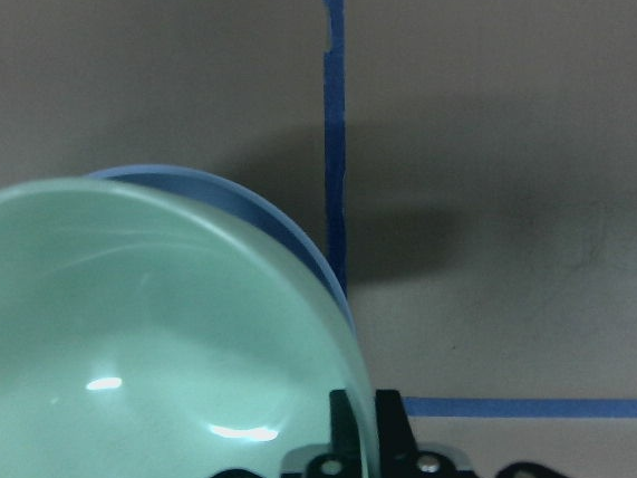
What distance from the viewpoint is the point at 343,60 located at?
9.58 inches

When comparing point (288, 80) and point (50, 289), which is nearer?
point (50, 289)

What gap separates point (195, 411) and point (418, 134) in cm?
15.7

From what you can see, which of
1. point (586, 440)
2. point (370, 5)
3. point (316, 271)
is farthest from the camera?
point (586, 440)

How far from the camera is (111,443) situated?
0.17 m

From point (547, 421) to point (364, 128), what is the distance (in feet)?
0.57

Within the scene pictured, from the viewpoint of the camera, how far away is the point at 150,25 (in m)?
0.25

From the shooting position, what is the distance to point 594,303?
0.829ft

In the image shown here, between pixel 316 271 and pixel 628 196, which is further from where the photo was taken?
pixel 628 196

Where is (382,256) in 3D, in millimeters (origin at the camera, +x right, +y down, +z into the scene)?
(31, 9, 255)

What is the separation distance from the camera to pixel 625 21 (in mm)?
234

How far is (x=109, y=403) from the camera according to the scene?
174 mm

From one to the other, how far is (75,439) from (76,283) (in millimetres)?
53

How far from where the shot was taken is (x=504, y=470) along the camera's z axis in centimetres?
10.9

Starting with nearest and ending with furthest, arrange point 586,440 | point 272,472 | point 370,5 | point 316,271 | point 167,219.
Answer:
point 167,219 < point 272,472 < point 316,271 < point 370,5 < point 586,440

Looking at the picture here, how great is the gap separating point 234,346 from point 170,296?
0.089 ft

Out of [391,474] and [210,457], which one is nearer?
[391,474]

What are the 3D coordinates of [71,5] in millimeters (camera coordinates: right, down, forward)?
(-118, -112, 248)

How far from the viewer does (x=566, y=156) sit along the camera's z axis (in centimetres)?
24.4

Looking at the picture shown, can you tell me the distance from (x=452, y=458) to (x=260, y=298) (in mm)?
73

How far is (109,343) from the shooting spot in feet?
0.57

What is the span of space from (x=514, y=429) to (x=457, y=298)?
0.245 feet

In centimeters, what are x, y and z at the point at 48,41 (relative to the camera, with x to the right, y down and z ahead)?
(-13.1, -9.6, 25.1)
